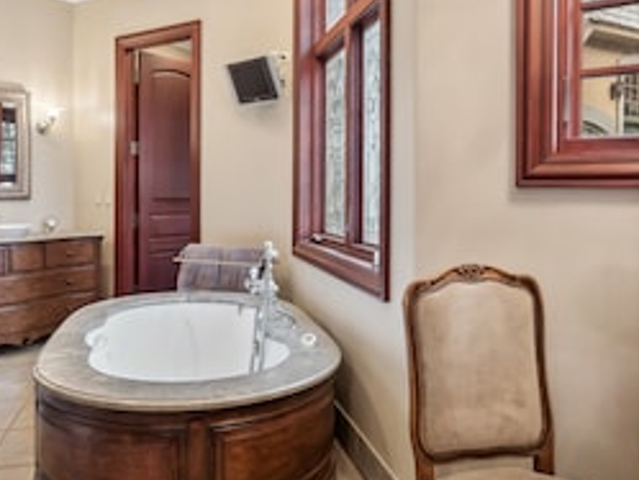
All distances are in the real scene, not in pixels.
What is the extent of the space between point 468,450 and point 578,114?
104 cm

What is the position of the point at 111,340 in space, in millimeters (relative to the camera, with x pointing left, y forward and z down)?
(1071, 2920, 493)

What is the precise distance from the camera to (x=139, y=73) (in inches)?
186

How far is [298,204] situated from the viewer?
140 inches

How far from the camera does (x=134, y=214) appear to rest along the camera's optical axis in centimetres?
484

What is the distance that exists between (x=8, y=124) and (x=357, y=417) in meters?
3.68

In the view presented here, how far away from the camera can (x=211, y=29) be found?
427 centimetres

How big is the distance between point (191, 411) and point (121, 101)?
11.6 ft

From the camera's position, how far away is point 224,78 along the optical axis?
13.9ft

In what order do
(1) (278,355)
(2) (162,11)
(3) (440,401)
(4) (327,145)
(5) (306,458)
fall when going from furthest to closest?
1. (2) (162,11)
2. (4) (327,145)
3. (1) (278,355)
4. (5) (306,458)
5. (3) (440,401)

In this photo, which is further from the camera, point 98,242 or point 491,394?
point 98,242

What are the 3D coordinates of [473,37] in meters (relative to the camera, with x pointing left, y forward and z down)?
(-0.48, 1.81, -0.65)

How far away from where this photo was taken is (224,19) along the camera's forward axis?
4.21 meters

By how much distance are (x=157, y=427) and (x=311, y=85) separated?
86.5 inches

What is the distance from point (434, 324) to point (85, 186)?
164 inches

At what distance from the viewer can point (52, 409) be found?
207cm

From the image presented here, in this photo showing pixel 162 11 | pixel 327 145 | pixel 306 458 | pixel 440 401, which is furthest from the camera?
pixel 162 11

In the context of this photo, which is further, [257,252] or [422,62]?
[257,252]

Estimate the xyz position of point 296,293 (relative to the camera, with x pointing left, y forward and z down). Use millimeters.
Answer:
(168, 3750, 327)

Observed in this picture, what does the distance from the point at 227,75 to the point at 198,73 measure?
0.31 meters

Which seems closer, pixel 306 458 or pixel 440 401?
pixel 440 401

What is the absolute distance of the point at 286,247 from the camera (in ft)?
13.2

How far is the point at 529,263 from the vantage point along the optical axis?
1796 mm
